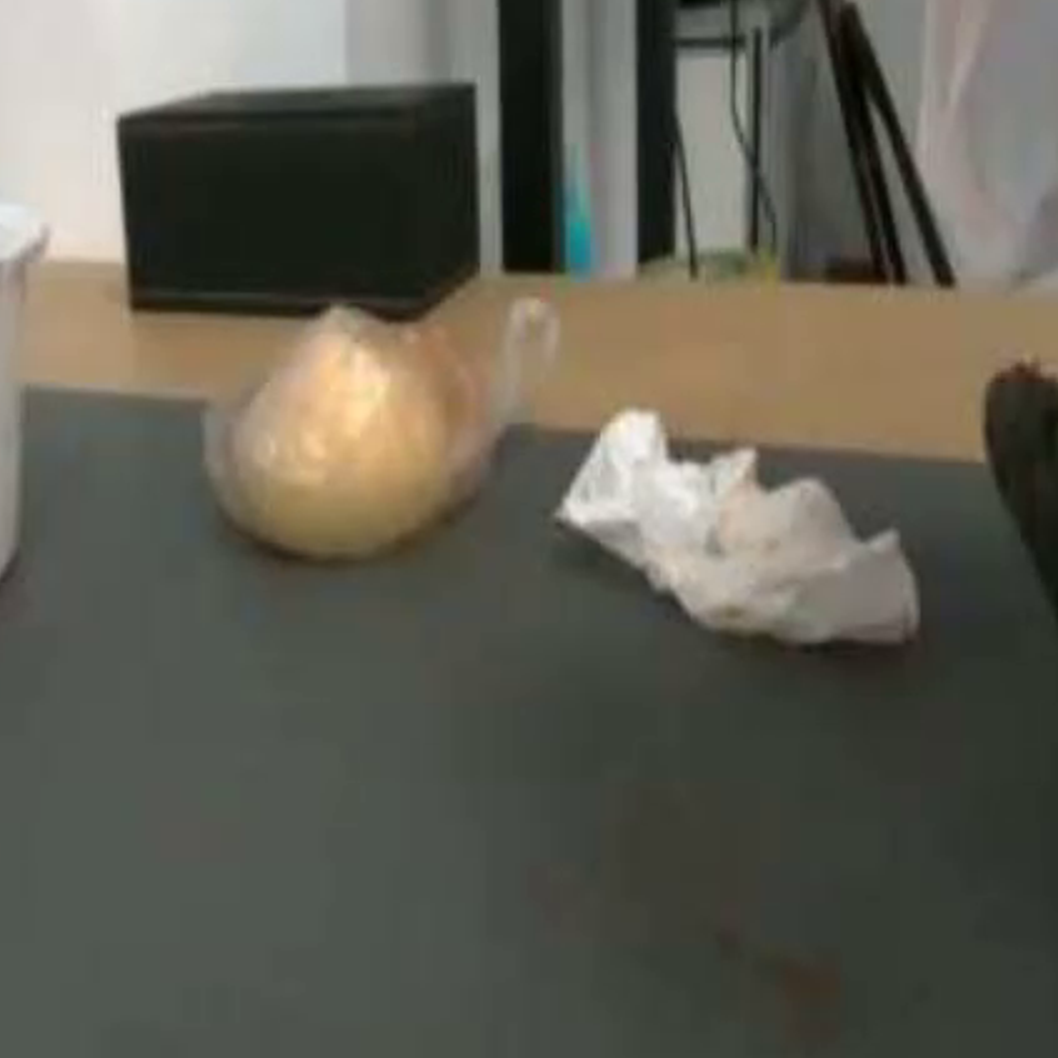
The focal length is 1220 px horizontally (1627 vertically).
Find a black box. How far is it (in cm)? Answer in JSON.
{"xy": [273, 198], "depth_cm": 73.3}
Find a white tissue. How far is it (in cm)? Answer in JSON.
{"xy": [756, 561], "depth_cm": 37.2}
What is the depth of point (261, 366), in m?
0.66
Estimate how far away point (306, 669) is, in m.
0.38
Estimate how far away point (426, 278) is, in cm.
72.9
